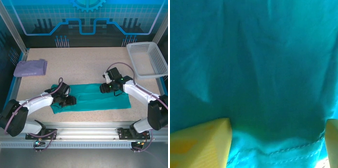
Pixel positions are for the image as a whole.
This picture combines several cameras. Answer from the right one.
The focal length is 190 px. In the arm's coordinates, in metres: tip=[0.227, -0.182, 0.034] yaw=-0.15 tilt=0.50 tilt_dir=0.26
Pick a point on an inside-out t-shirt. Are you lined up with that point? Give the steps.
Inside-out t-shirt: pixel (279, 55)
Where the gripper would land: (269, 116)
Gap right in the picture ≈ 0.008 m
Gap up in the picture ≈ 0.034 m
Picture right, in the arm's axes = (cos(yaw), sin(yaw)) = (cos(-0.15), sin(-0.15)) = (0.989, -0.149)
Picture up, in the arm's axes = (-sin(yaw), cos(yaw)) = (0.149, 0.989)
Move = gap right · picture right + gap up · picture up = 0.008 · (0.989, -0.149) + 0.034 · (0.149, 0.989) = (0.013, 0.032) m
New position = tip + move = (0.227, -0.182) + (0.013, 0.032) = (0.240, -0.150) m
Length of the move = √(0.013² + 0.032²) = 0.035 m
Lined up (within 0.02 m)? 0.035 ≥ 0.02, so no
